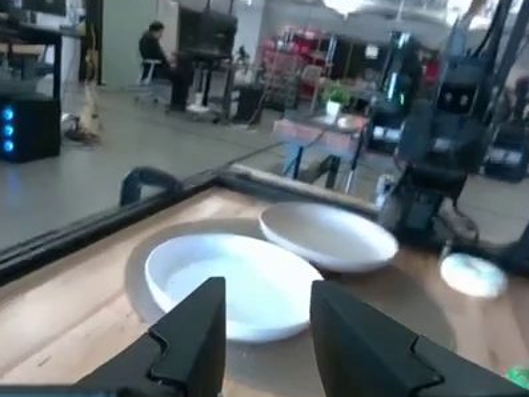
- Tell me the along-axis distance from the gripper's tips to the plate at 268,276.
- ~38.2 centimetres
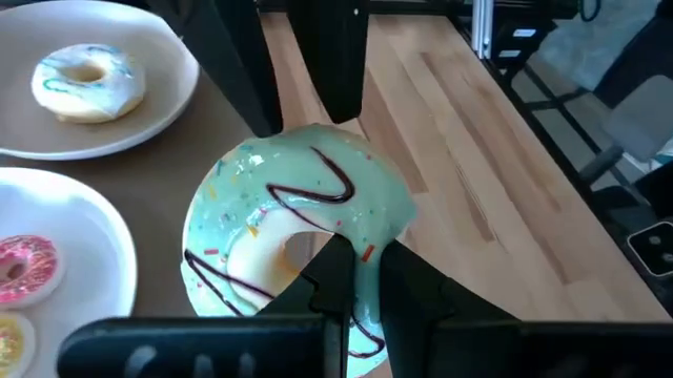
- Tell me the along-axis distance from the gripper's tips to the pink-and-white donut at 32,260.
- ~9.5 centimetres
